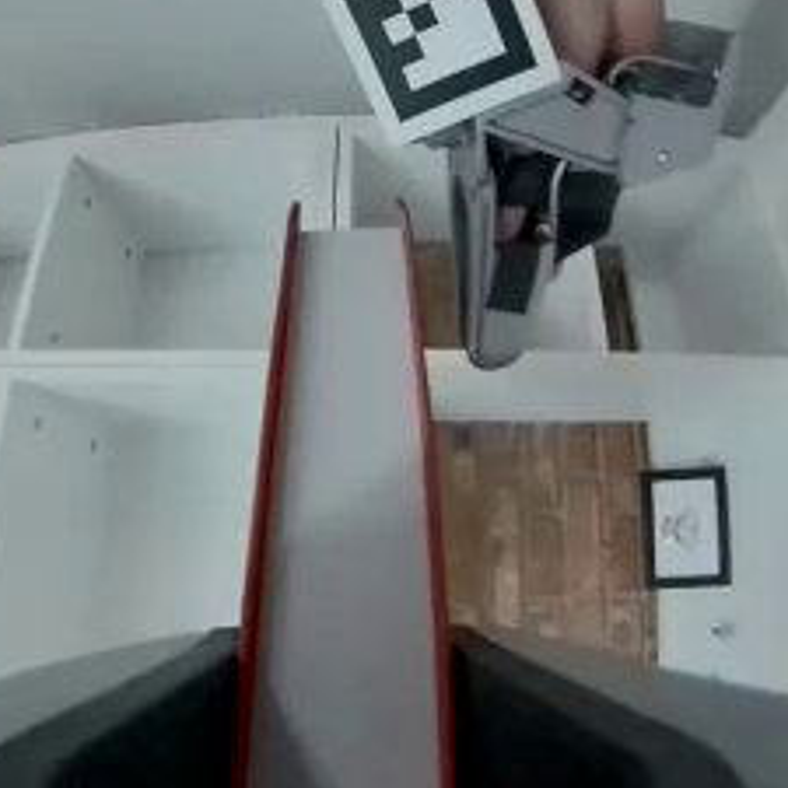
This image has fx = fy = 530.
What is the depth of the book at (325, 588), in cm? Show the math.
True span ~ 3.8 cm
Endpoints: (247, 586), (447, 593)
Span in the image = sqrt((447 - 247)**2 + (593 - 586)**2) = 200 px
Distance from the camera = focal length * true span / span in the image = 530 * 3.8 / 200 = 10.1 cm
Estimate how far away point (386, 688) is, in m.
0.085
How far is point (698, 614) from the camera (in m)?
0.574
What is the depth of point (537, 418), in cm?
66.4
